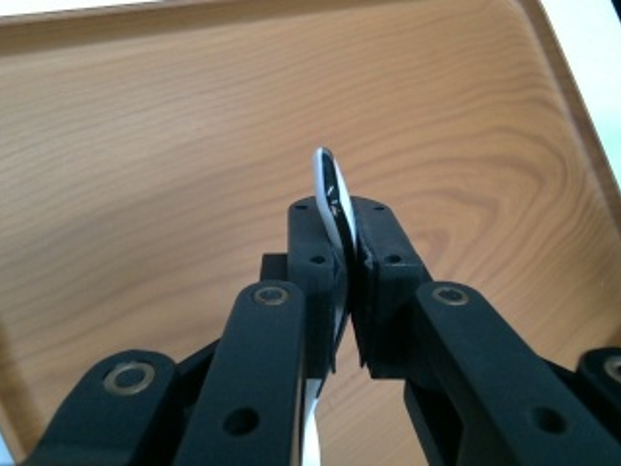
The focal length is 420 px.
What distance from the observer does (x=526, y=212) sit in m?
0.270

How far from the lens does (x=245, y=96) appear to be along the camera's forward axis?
18.7 centimetres

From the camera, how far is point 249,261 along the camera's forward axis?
17.4cm

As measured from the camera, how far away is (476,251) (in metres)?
0.240

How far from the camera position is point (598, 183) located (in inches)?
12.60

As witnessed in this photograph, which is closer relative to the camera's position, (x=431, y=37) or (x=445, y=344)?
(x=445, y=344)

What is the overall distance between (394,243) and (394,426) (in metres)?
0.135

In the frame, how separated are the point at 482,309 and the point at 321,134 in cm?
14.7

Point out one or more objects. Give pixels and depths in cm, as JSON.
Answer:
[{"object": "thin white handle", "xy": [330, 183], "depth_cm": 10.5}]

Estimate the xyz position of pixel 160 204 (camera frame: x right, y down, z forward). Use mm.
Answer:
(-57, -11, 161)

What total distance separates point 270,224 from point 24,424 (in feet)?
0.355

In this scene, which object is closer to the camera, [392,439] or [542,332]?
[392,439]

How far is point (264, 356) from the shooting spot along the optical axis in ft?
0.200

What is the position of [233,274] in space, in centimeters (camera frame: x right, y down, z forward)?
(-3.1, 1.7, 17.0)

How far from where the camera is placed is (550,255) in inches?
10.82

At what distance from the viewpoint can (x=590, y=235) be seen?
30.4cm

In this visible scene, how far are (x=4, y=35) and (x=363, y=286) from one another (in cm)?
14.8

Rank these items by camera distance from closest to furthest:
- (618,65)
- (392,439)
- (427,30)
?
1. (392,439)
2. (427,30)
3. (618,65)
